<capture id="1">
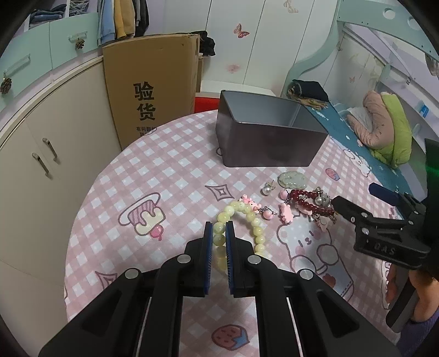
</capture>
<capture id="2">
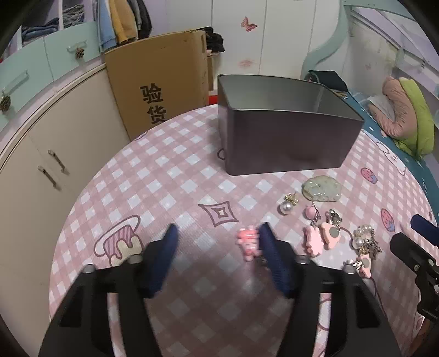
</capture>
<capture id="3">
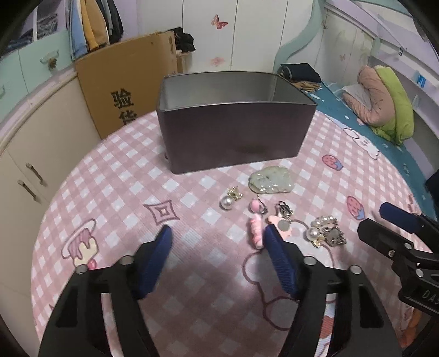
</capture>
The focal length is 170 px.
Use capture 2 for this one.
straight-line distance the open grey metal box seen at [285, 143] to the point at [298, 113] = 3cm.
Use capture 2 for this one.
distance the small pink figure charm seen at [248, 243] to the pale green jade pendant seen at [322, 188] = 9cm.
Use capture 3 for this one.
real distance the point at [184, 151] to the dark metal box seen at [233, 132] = 4cm.
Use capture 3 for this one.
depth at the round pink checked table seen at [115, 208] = 13cm.
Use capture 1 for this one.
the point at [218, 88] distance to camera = 116cm.
